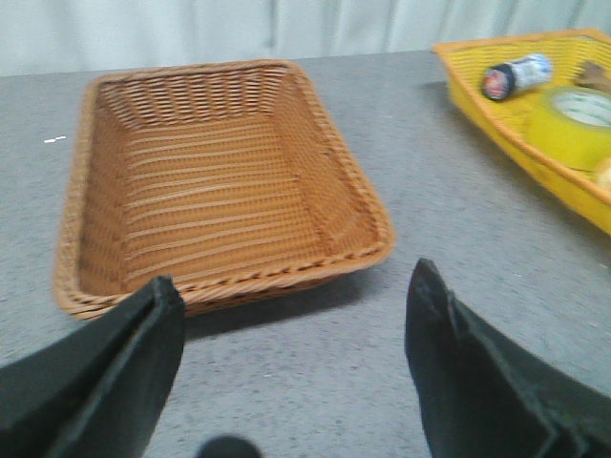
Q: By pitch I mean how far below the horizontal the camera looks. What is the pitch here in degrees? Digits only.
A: 44
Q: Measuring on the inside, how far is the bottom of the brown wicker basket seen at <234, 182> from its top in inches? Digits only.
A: 2.3
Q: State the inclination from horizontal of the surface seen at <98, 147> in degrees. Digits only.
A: 70
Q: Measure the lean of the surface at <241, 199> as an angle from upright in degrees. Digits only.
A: 89
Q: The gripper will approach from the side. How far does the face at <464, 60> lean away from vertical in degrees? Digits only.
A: 16
